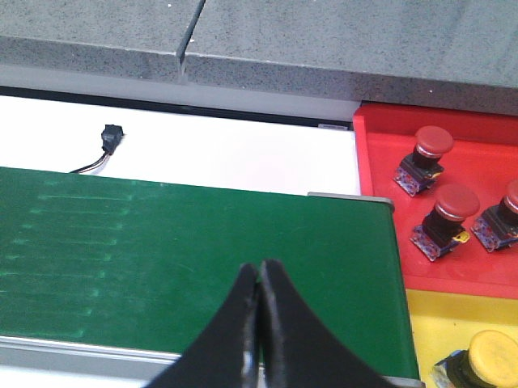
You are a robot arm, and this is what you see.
### The green conveyor belt at 125,263 is the target. Which way does the yellow button at 494,351 have to move in the image to reach it, right or left?
left

### If the gripper stays put, must the yellow plastic tray at 447,319 move to the right to align with it?
Nope.

### Along the gripper's pointing axis, does a displacement of 200 millimeters bring the fingertips beyond the plane level with the green conveyor belt at 125,263?
Yep.

### To get to the green conveyor belt at 125,263, what vertical direction in the photo does the yellow button at 494,351 need to move in?
up

